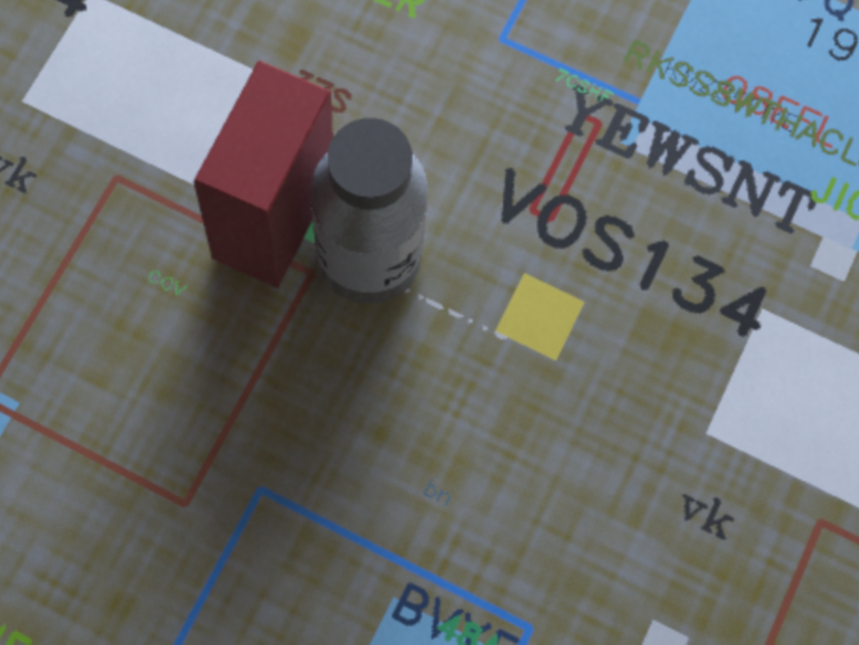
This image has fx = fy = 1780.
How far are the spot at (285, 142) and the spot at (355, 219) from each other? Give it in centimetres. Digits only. 3.8
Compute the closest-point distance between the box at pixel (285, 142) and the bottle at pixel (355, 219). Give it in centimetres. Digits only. 0.5
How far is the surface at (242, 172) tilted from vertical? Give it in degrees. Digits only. 90
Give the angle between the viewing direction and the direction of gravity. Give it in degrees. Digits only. 17
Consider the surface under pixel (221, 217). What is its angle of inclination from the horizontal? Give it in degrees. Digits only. 90
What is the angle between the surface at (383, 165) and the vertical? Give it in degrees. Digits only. 90
